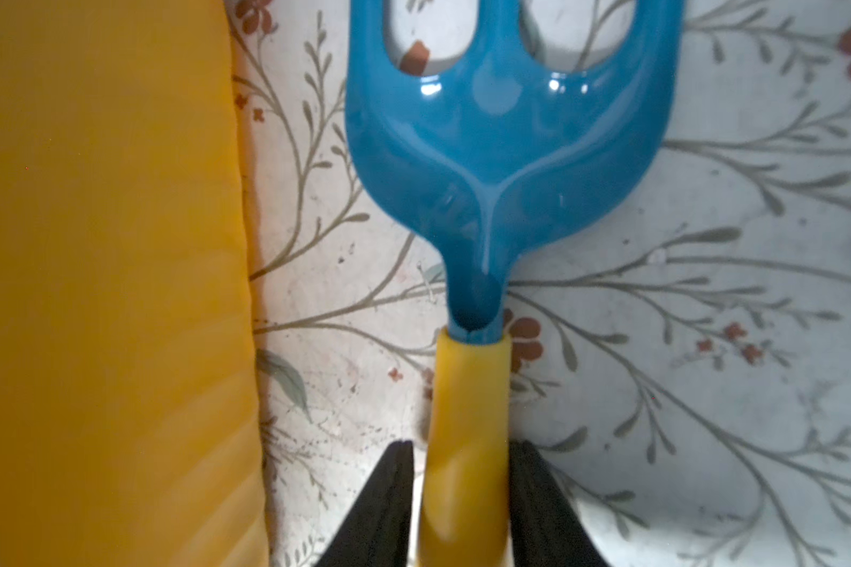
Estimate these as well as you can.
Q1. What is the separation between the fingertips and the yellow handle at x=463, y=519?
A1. 1.5 centimeters.

